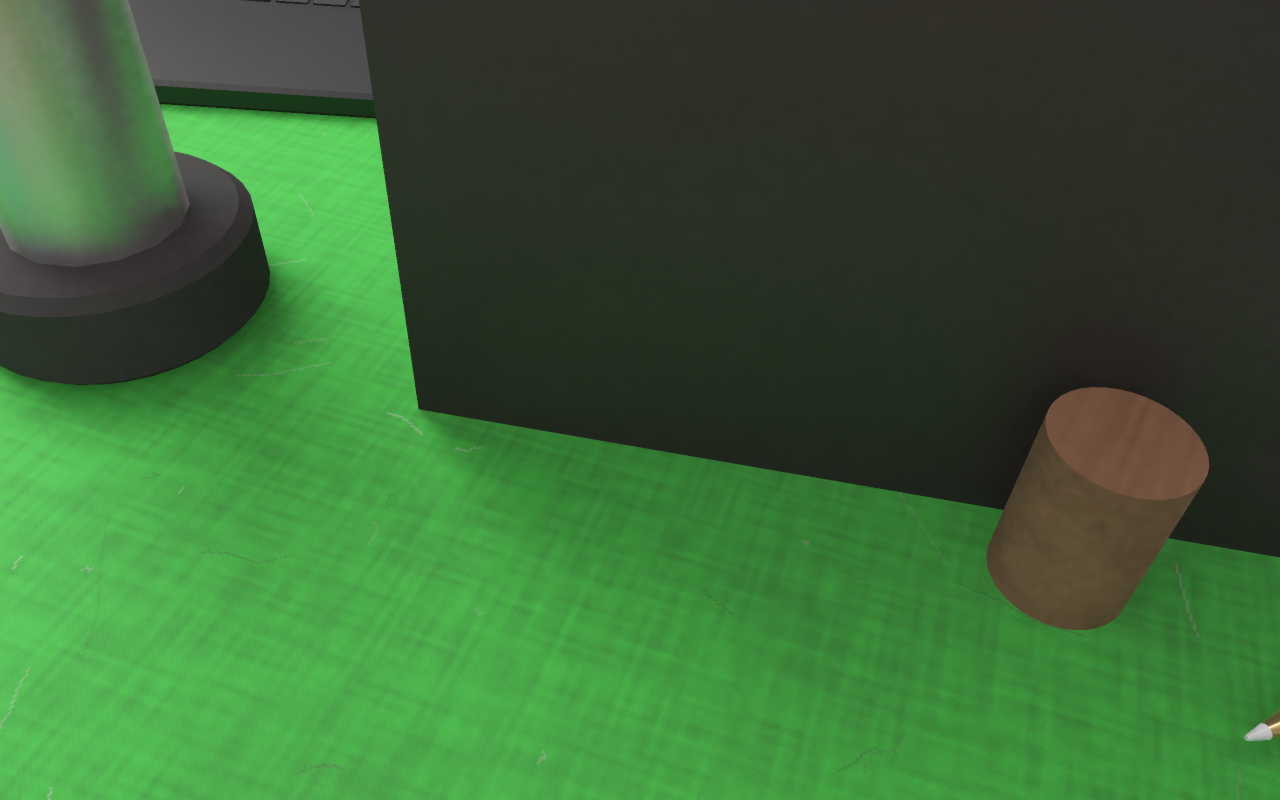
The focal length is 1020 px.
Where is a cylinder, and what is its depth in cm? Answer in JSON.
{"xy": [1094, 506], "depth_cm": 24.5}
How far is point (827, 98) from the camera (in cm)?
22.9
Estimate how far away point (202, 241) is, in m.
0.327
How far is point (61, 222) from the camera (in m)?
0.304
